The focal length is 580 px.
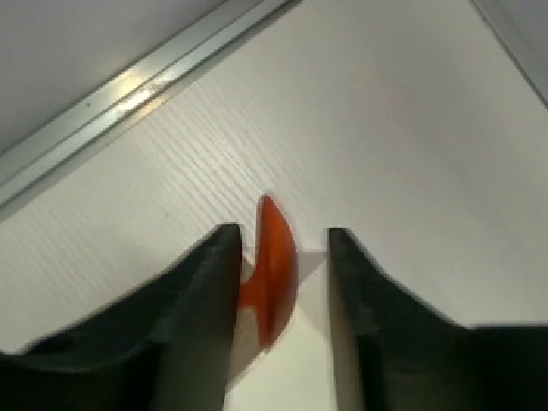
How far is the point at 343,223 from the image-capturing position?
36.8 cm

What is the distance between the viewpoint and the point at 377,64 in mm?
382

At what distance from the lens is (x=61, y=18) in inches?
9.50

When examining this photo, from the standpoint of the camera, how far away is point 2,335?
12.53 inches

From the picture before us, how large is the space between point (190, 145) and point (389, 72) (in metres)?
0.14

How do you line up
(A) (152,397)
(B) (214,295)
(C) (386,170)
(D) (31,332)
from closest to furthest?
(A) (152,397)
(B) (214,295)
(D) (31,332)
(C) (386,170)

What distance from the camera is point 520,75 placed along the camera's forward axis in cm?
41.0

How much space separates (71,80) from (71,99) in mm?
30

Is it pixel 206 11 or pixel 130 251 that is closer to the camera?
pixel 130 251

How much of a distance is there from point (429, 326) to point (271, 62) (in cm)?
30.2

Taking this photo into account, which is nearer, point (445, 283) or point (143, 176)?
point (143, 176)

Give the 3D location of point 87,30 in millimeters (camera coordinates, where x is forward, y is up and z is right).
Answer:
(272, 83, -88)

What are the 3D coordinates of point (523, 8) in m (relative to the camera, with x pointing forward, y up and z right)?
(0.411, 0.147, 0.186)

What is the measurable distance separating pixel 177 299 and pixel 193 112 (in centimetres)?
26.5

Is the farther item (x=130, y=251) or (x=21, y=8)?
(x=130, y=251)

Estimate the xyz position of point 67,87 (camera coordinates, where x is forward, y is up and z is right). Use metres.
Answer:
(0.322, 0.066, -0.115)

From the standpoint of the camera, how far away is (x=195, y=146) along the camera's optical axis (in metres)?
0.35

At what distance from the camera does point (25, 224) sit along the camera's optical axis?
326 millimetres

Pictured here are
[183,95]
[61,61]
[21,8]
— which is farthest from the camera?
[183,95]

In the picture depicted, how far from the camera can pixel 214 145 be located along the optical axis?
35.1 cm

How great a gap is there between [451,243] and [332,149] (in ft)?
0.34

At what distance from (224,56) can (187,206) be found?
0.322ft

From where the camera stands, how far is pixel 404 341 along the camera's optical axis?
0.08 meters
